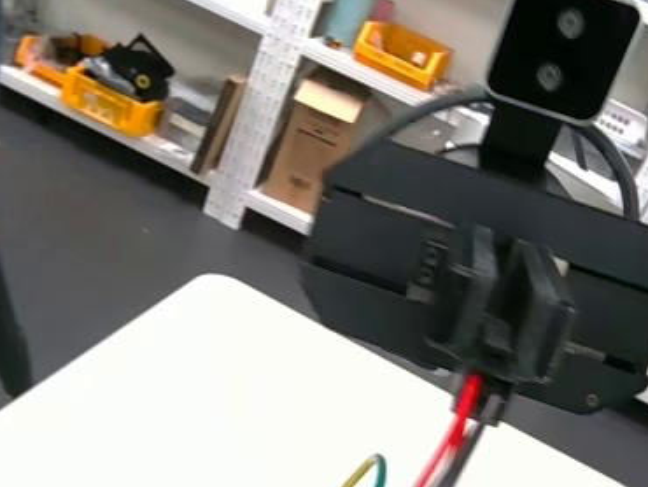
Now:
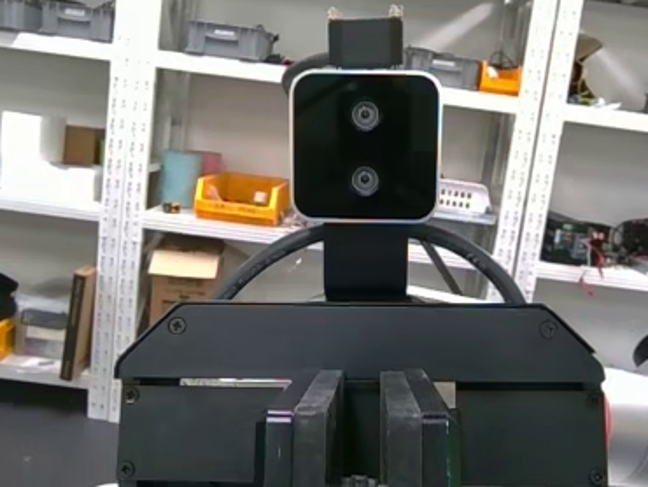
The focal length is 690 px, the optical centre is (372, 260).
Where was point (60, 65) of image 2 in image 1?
out of view
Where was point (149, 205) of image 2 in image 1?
[313, 34]
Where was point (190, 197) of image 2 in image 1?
[353, 37]
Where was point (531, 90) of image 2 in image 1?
out of view
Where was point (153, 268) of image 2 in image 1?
[299, 96]
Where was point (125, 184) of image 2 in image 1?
[296, 7]
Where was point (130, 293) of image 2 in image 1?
[271, 112]
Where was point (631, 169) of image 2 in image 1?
out of view
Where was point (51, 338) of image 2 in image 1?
[191, 131]
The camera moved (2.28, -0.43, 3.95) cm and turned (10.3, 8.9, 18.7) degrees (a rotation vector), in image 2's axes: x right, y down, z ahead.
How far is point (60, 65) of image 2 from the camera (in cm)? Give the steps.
In image 1: out of view, so can't triangulate
Depth by eye ≈ 274.9 cm
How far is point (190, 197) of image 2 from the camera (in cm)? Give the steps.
In image 1: (353, 37)
Lens distortion: small
Corrected for the turn = (353, 37) rotated by (-10.3, -8.9, -18.7) degrees = (199, 197)
Shift in x = 199 − 190 = 9 px, too small to triangulate
Depth by eye ≈ 254.5 cm
